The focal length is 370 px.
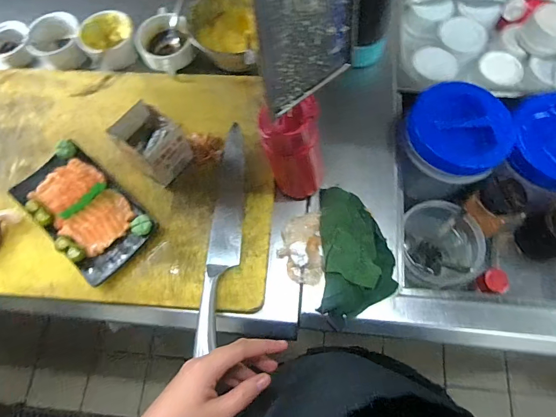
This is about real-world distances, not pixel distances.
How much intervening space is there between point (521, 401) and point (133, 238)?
4.303 ft

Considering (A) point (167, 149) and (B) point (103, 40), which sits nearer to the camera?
(A) point (167, 149)

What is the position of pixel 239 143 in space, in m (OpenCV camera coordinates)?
(-0.063, -0.105, 0.606)

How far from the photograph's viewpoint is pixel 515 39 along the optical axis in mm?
699

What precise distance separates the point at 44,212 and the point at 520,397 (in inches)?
56.11

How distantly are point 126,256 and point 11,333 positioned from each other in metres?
1.23

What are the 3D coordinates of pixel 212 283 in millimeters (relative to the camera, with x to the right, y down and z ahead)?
(-90, 104, 519)

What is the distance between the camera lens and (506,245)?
2.380 ft

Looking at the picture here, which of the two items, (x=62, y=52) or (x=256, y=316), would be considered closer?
(x=256, y=316)

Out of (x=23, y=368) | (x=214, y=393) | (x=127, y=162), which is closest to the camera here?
(x=214, y=393)

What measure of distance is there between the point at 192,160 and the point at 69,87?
286mm

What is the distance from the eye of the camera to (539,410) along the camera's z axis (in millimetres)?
1169

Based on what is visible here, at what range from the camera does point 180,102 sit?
0.66 meters

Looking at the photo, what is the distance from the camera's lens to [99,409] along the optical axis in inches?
52.64

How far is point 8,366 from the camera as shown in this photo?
1.43m

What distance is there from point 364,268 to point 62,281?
16.92 inches

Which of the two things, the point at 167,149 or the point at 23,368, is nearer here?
the point at 167,149

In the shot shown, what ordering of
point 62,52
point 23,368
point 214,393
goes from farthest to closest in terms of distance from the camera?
point 23,368 > point 62,52 > point 214,393

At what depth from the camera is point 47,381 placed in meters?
1.38

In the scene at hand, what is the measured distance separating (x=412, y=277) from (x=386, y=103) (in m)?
0.31

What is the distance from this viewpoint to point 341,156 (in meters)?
0.59

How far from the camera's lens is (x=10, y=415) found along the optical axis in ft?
4.44

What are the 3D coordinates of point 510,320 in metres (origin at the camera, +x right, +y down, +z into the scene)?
(0.310, 0.149, 0.500)
